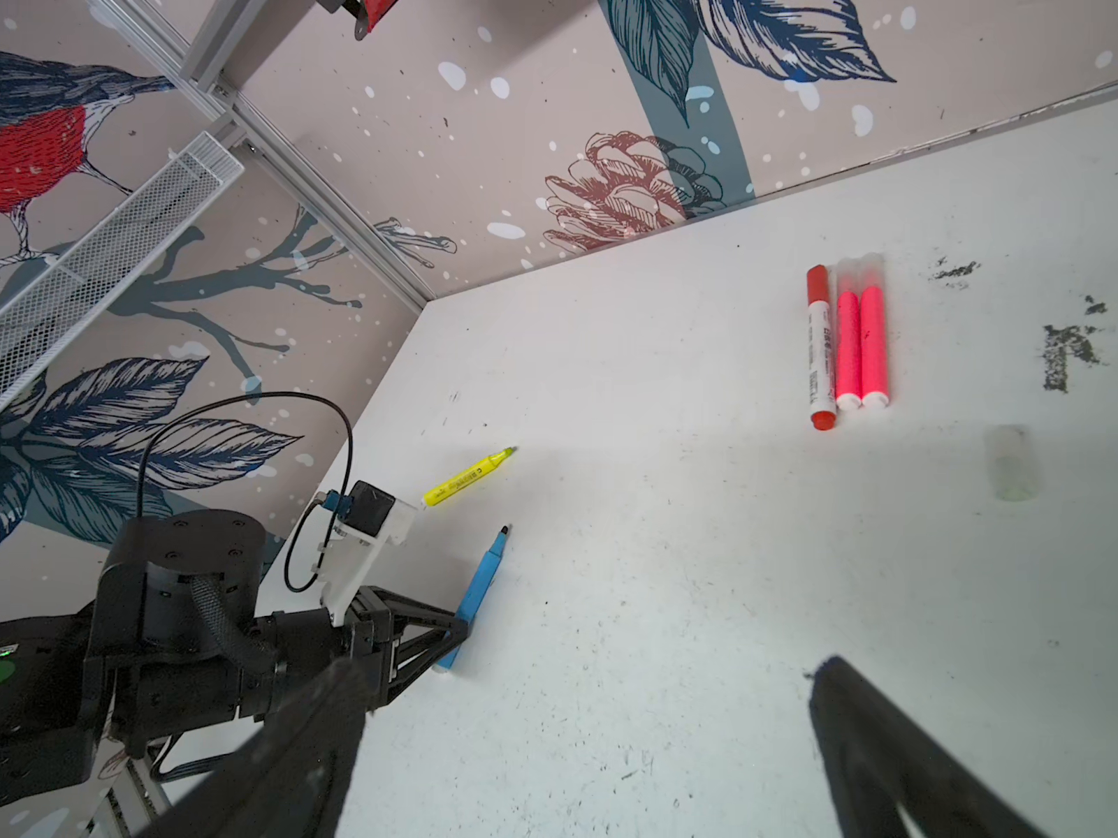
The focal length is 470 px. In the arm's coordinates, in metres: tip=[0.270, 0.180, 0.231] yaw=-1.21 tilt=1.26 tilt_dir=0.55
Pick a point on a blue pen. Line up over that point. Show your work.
Blue pen: pixel (491, 560)
Where the gripper would land: (808, 792)
Error right in the picture ≈ -0.225 m
Error up in the picture ≈ 0.172 m
Picture right, in the arm's axes = (cos(yaw), sin(yaw)) = (cos(-1.21), sin(-1.21)) = (0.353, -0.936)
Picture up, in the arm's axes = (-sin(yaw), cos(yaw)) = (0.936, 0.353)
Move = error right * picture right + error up * picture up = -0.225 * (0.353, -0.936) + 0.172 * (0.936, 0.353) = (0.082, 0.271) m
Goal = tip + move = (0.270, 0.180) + (0.082, 0.271) = (0.352, 0.451) m
Length of the move = sqrt(0.082^2 + 0.271^2) = 0.283 m
Lined up already (within 0.02 m)? 0.283 >= 0.02, so no
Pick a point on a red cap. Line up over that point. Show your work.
Red cap: pixel (817, 277)
Where the gripper would land: (808, 792)
Error right in the picture ≈ 0.111 m
Error up in the picture ≈ 0.310 m
Picture right, in the arm's axes = (cos(yaw), sin(yaw)) = (cos(-1.21), sin(-1.21)) = (0.353, -0.936)
Picture up, in the arm's axes = (-sin(yaw), cos(yaw)) = (0.936, 0.353)
Move = error right * picture right + error up * picture up = 0.111 * (0.353, -0.936) + 0.310 * (0.936, 0.353) = (0.329, 0.006) m
Goal = tip + move = (0.270, 0.180) + (0.329, 0.006) = (0.599, 0.186) m
Length of the move = sqrt(0.329^2 + 0.006^2) = 0.329 m
Lined up already (within 0.02 m)? 0.329 >= 0.02, so no
